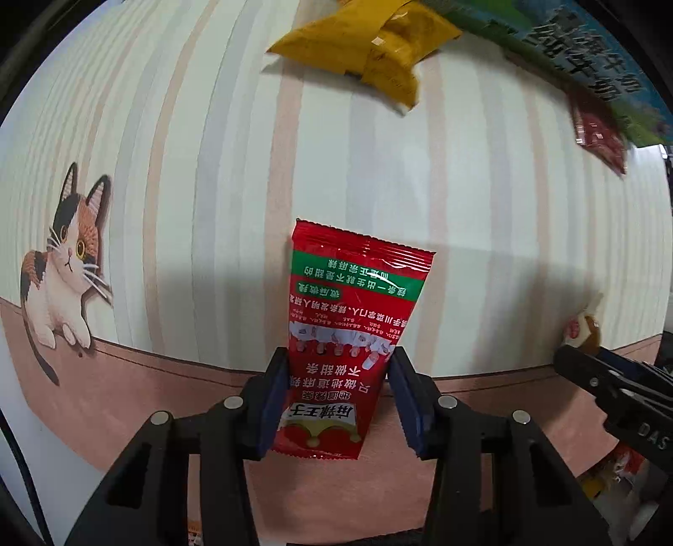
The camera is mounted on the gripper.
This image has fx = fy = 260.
Find the depth of the surface at (487, 296).
=> 11.4 centimetres
Point to the striped cat-print bench mat.
=> (484, 201)
How far is the surface at (213, 389) from where the picture was taken?
=> 13.1 centimetres
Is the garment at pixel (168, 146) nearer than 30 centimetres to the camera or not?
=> No garment in view, so I can't say.
